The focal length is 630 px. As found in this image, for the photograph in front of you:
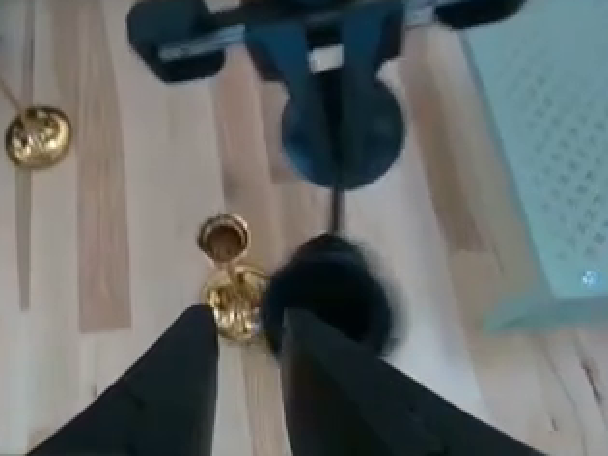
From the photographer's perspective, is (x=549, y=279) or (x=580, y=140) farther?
(x=580, y=140)

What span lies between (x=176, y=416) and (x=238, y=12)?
258mm

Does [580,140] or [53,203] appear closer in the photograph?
[580,140]

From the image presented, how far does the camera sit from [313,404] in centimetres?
8.7

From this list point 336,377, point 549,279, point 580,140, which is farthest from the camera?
point 580,140

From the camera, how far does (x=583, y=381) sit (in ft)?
1.655

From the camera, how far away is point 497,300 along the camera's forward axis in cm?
52.5

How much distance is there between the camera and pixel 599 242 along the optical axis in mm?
398

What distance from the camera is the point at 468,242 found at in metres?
0.542

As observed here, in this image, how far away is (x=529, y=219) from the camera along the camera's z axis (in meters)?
0.401

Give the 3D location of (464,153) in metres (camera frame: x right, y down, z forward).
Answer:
(0.133, -0.064, 0.572)

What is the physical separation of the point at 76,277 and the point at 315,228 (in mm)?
209

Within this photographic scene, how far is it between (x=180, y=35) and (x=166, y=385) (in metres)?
0.253

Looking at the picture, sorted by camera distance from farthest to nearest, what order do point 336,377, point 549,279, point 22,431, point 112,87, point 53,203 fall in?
point 112,87 → point 53,203 → point 22,431 → point 549,279 → point 336,377

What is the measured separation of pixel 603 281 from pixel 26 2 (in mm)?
583

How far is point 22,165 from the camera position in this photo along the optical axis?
553 mm

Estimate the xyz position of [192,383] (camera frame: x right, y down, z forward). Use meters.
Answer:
(-0.014, 0.019, 0.074)

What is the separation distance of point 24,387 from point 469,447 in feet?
1.618

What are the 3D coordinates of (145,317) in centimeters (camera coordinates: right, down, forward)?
(-13.1, 7.4, 50.6)

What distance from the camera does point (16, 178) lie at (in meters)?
0.549

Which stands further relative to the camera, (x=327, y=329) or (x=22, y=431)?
(x=22, y=431)

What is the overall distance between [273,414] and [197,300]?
0.355 feet

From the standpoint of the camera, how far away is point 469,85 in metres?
0.597
